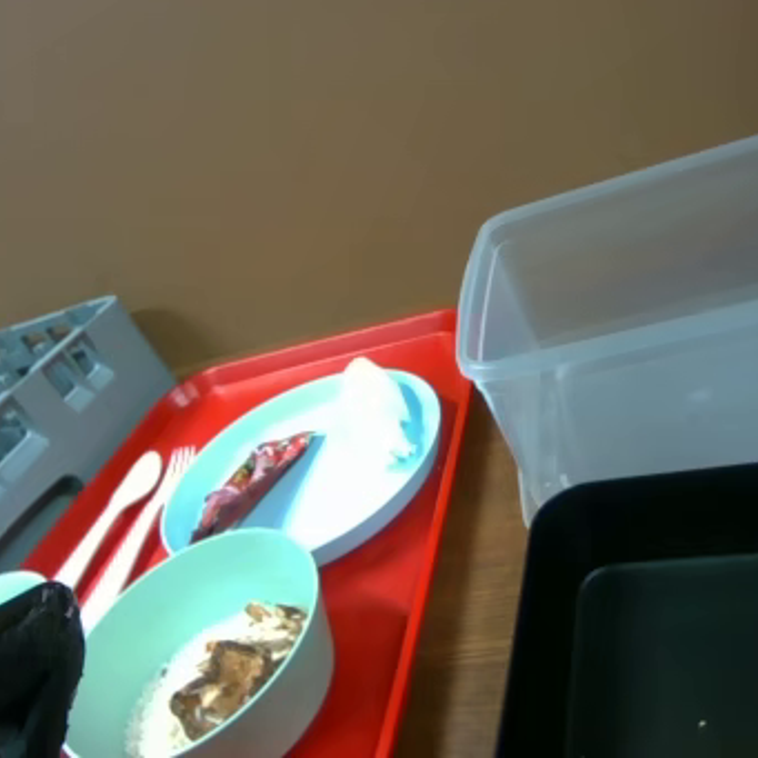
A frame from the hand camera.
How far forward until the jaws are level with the mint green bowl at 247,565?
8.3 inches
For alignment with the red tray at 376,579, what lateral step should the arm take?
Left: 1.0 inches
Looking at the image, how far left or right of the fingertips is the mint green bowl at 247,565?
Left: 3.5 inches
Tell me how much farther the gripper must advance to line up with the red tray.
8.3 inches
